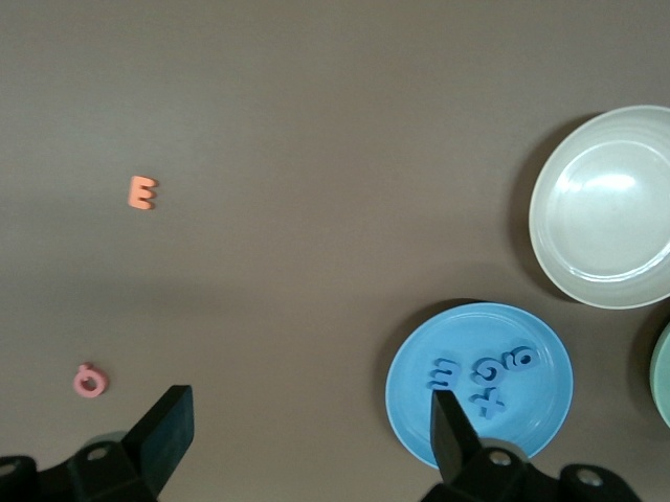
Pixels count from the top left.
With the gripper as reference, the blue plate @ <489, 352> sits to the right.
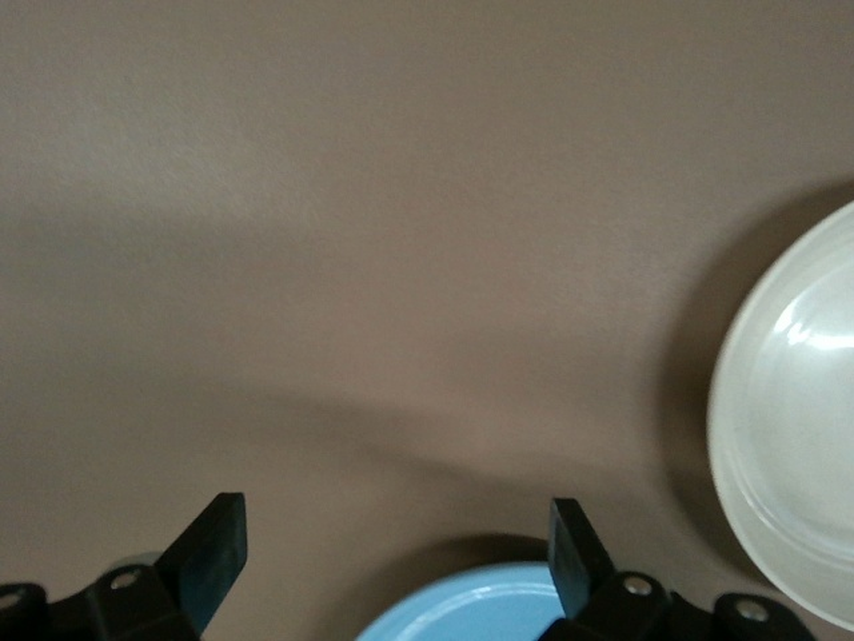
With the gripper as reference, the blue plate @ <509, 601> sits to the right.
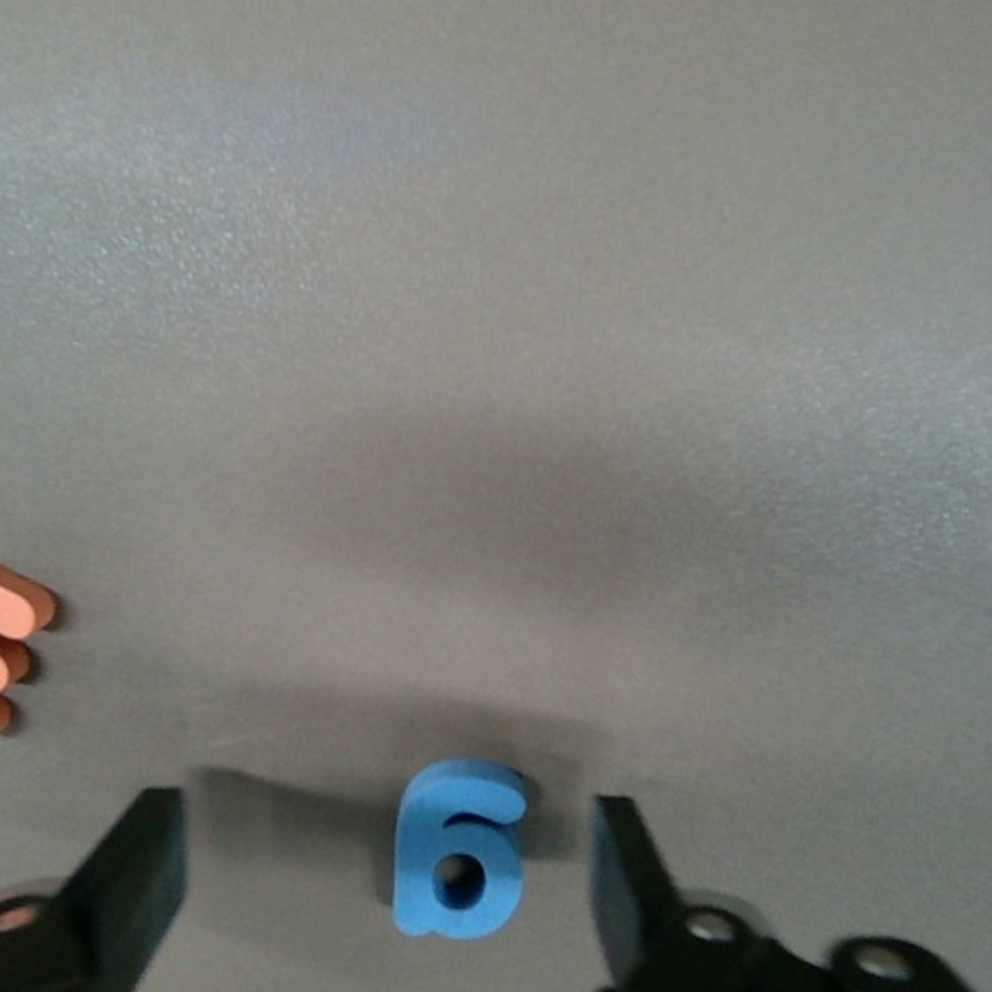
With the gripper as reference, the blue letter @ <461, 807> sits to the right.
